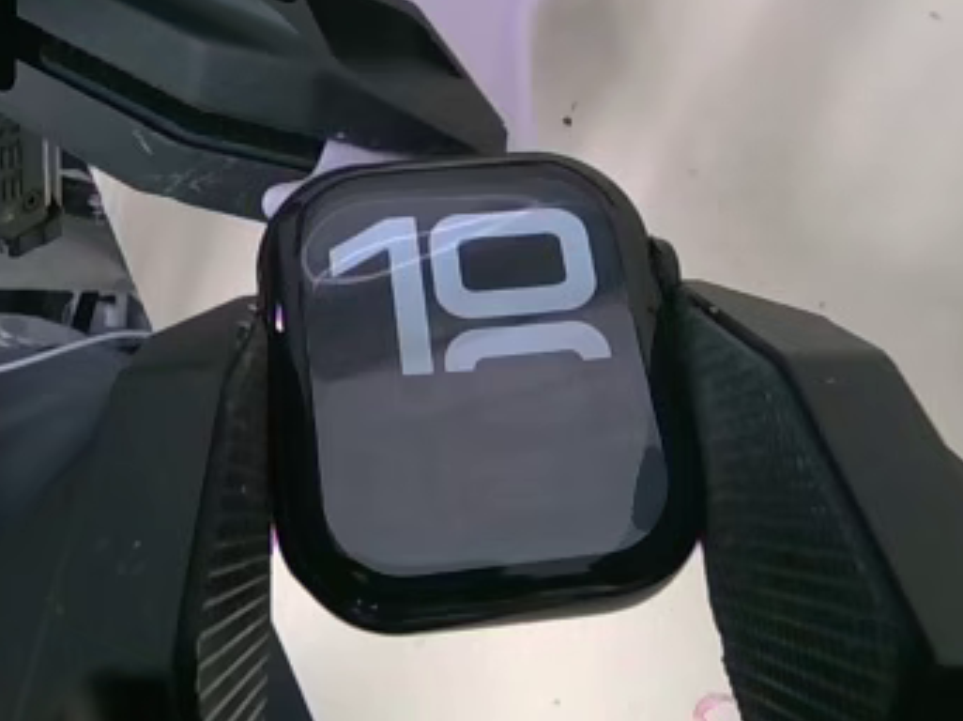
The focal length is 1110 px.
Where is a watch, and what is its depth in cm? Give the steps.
Pixel: (477, 381)
Edges: (452, 165), (498, 624)
Apparent size = √((498 - 452)² + (624 - 165)²) = 461 px
Real size ≈ 3.9 cm
Distance from the camera = focal length · real size / apparent size = 1110 · 3.9 / 461 = 9.4 cm
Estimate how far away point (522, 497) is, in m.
0.088
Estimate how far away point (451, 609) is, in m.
0.085
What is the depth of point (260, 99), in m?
0.106
